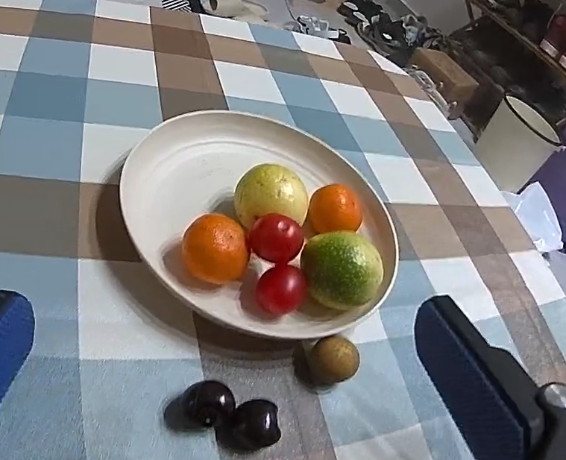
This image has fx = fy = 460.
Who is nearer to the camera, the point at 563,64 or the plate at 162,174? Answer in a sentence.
Of the point at 563,64 and the plate at 162,174, the lower depth value goes to the plate at 162,174.
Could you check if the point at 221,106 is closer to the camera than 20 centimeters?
no
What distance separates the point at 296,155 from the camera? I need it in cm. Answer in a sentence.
The point at 296,155 has a depth from the camera of 37.7 centimeters.
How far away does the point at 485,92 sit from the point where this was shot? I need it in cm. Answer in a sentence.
The range from the camera to the point at 485,92 is 156.1 centimeters.
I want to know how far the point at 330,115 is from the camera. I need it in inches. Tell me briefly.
The point at 330,115 is at a depth of 18.5 inches.
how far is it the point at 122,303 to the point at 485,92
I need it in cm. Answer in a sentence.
The point at 485,92 lies at a distance from the point at 122,303 of about 166.3 centimeters.
